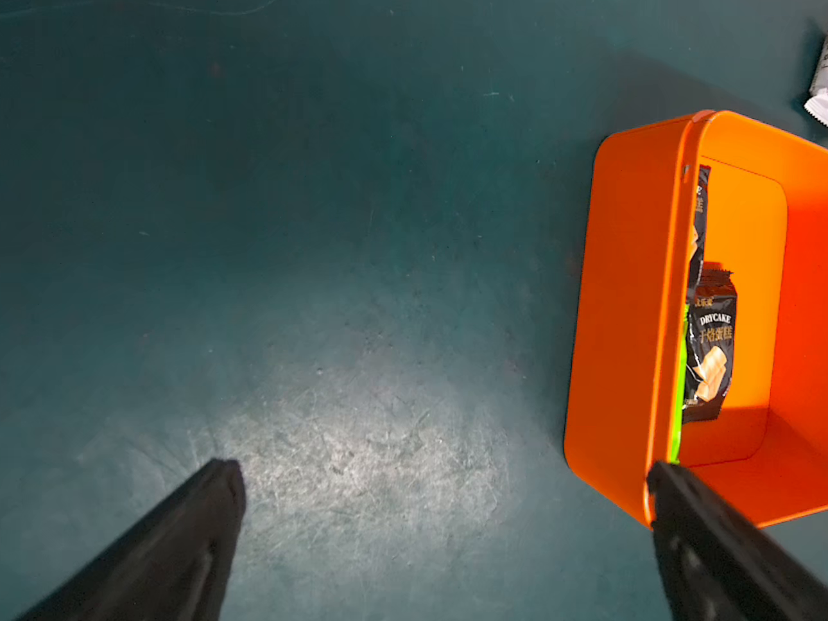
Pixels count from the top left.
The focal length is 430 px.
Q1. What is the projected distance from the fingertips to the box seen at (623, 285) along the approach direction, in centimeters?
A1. 11.2 cm.

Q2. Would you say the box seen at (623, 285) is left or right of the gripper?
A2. Right.

